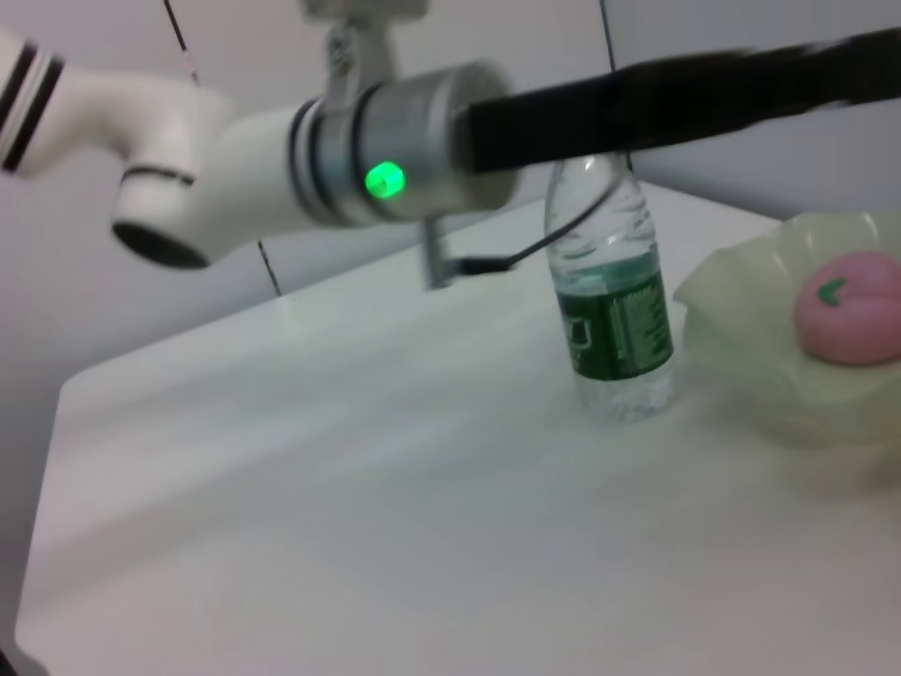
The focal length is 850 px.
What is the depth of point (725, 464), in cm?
43.8
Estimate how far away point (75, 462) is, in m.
0.64
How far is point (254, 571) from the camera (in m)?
0.46
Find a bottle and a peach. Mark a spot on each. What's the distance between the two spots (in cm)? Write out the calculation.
Bottle: at (615, 303), depth ≈ 46.3 cm
Peach: at (848, 303), depth ≈ 46.9 cm
Difference across the image ≈ 12.7 cm
Depth difference = 46.9 - 46.3 = 0.6 cm
Total distance = sqrt(difference across the image^2 + depth difference^2) = sqrt(12.7^2 + 0.6^2) = 12.7 cm
